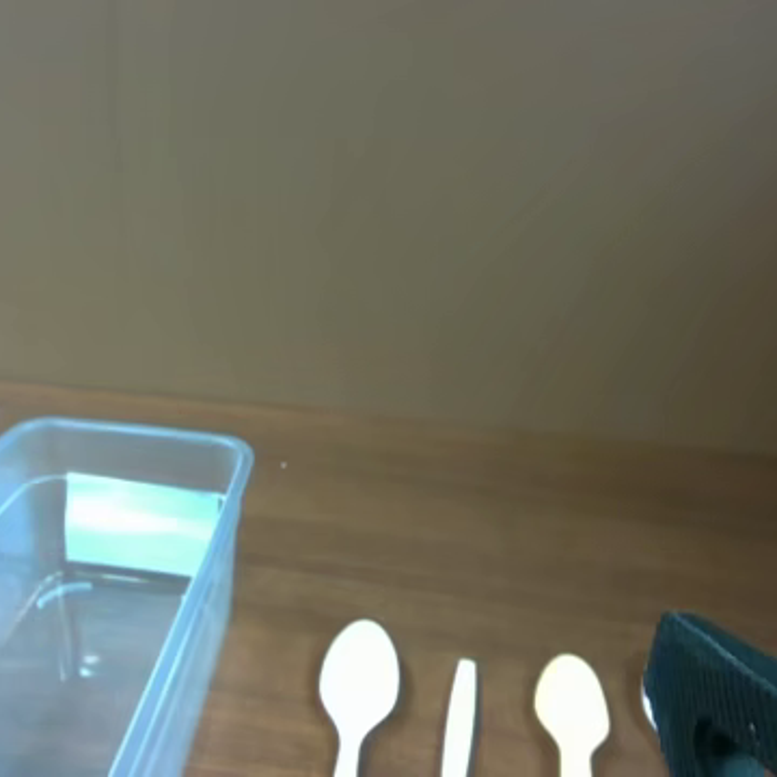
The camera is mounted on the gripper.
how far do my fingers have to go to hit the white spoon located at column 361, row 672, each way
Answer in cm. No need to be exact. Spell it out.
Two centimetres to the right / twenty centimetres down / eighteen centimetres forward.
